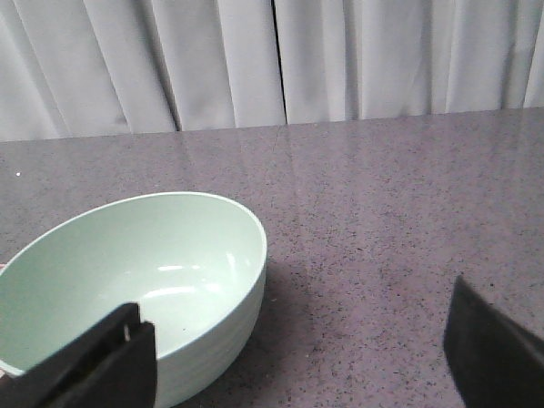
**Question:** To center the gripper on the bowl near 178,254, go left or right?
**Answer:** left

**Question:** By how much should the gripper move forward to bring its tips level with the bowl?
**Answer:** 27.9cm

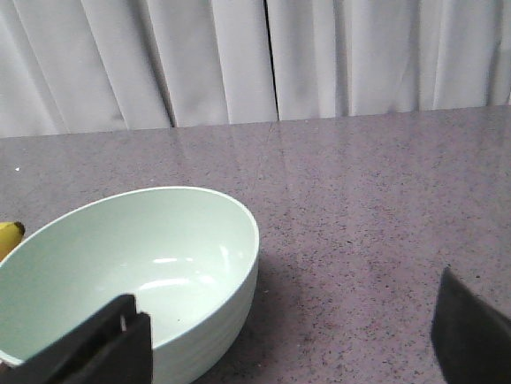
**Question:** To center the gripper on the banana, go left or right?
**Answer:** left

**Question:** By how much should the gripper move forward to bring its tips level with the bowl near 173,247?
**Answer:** 27.9cm

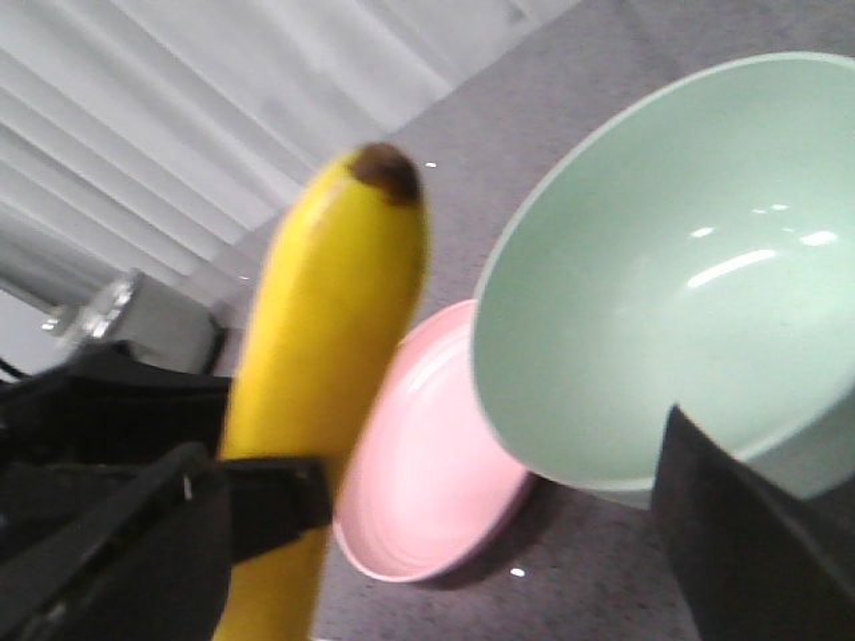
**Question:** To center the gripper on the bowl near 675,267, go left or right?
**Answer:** right

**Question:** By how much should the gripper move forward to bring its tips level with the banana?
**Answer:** 4.9cm

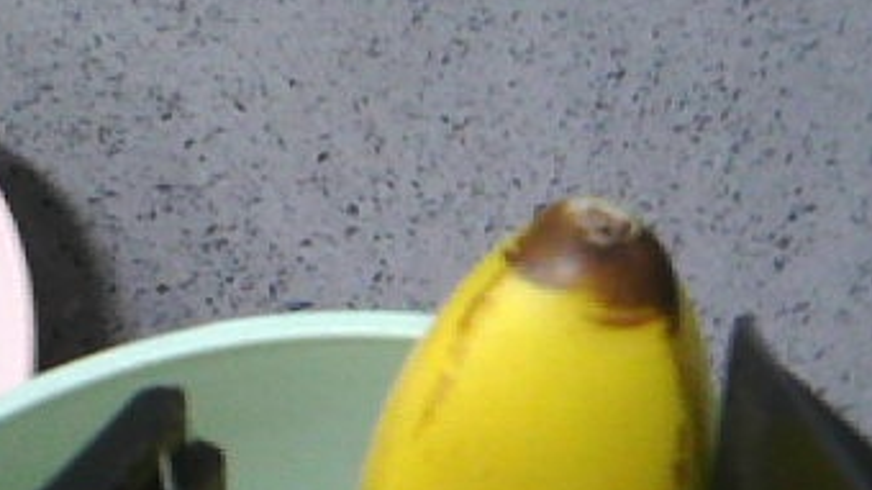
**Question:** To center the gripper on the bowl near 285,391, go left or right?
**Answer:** left

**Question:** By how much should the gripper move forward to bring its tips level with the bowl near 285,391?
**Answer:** 4.8cm

